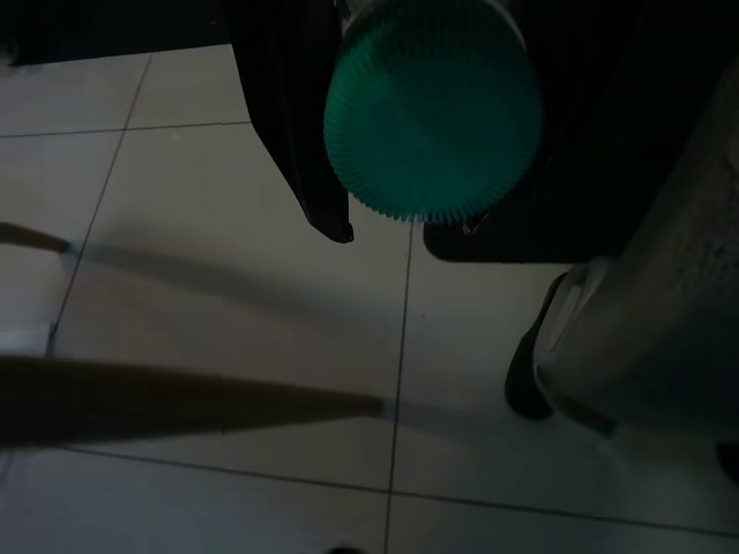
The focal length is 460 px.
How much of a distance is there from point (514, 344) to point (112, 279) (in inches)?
27.43

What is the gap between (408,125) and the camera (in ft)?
0.22

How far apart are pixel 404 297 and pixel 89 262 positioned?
605 millimetres

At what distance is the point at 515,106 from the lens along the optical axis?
6.7 cm

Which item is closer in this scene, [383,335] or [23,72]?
[383,335]

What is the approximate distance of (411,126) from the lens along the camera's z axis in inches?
2.69

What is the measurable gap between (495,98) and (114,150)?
106.5 cm

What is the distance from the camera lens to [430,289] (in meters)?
0.66

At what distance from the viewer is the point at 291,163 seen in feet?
0.26

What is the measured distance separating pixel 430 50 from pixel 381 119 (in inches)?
0.45

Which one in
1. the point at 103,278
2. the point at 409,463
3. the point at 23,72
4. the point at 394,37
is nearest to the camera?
the point at 394,37

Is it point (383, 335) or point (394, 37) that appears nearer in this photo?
point (394, 37)

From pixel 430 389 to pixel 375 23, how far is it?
0.58 metres

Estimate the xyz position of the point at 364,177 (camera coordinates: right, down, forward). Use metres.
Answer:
(-0.001, -0.017, 0.074)

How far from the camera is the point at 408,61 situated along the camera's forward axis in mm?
64

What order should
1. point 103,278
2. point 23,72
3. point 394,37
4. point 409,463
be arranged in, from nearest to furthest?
point 394,37 → point 409,463 → point 103,278 → point 23,72

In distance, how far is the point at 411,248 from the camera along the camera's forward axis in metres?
0.69

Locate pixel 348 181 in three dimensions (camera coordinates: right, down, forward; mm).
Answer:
(-4, -17, 76)

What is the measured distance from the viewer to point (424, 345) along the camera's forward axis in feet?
2.06

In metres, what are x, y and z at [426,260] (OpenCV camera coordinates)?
(0.084, -0.035, 0.673)

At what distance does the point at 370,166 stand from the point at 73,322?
90.6cm

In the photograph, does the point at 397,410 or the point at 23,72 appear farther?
the point at 23,72

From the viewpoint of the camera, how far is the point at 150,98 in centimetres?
98.0
